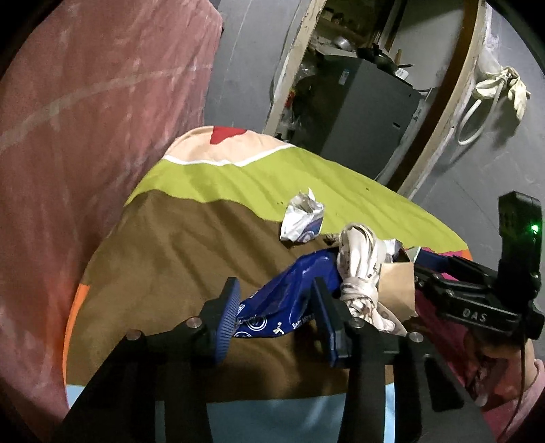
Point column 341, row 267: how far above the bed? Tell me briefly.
It's 2.4 cm up.
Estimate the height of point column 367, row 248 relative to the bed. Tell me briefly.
It's 3.9 cm up.
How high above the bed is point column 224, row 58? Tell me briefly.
Its height is 11.6 cm.
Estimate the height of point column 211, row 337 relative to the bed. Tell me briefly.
It's 2.8 cm up.
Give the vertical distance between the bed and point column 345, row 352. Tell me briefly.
Its height is 4.4 cm.
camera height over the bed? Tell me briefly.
It's 10.7 cm up.
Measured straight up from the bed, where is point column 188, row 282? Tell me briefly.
It's 0.0 cm up.
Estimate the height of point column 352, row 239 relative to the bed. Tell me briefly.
It's 3.7 cm up.
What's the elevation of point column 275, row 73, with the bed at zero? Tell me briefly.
It's 10.8 cm up.
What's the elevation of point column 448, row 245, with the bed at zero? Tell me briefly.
It's 2.1 cm up.
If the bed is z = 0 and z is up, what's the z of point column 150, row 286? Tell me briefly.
Its height is 0.0 cm.
